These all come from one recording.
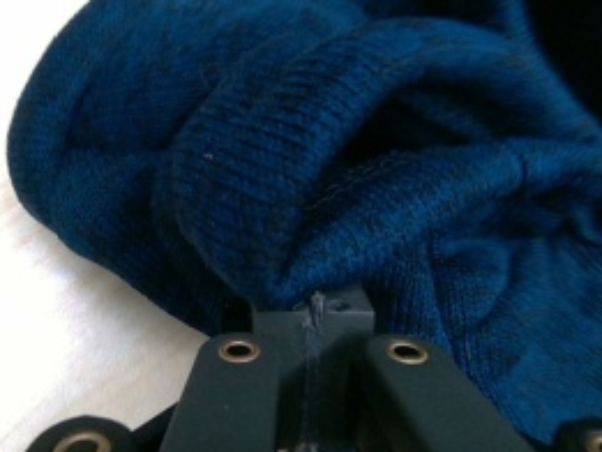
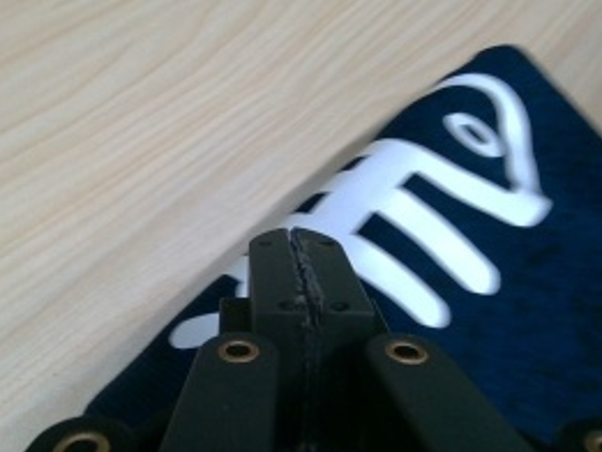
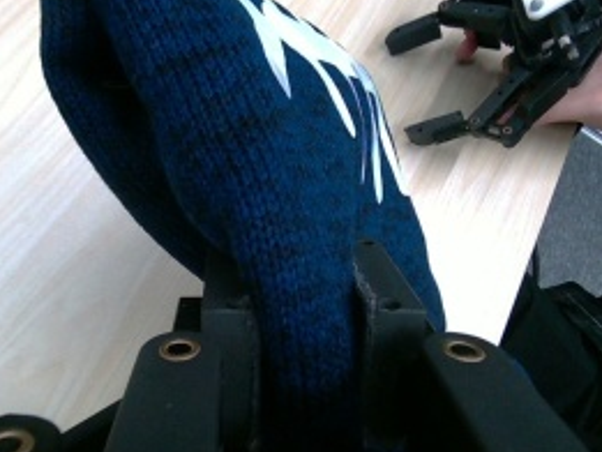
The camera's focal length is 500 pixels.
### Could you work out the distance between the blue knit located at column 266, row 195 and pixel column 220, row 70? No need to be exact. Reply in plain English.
My estimate is 23 millimeters.

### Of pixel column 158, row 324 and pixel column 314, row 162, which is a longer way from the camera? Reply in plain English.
pixel column 158, row 324

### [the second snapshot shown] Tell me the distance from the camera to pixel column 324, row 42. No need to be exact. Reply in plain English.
Pixel column 324, row 42 sits about 272 millimeters away.

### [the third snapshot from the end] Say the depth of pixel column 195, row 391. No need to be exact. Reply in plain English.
Its depth is about 63 millimeters.

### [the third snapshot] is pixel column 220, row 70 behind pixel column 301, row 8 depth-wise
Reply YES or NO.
NO

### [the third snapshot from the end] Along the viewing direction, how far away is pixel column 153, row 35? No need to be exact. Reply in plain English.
About 121 millimeters from the camera.

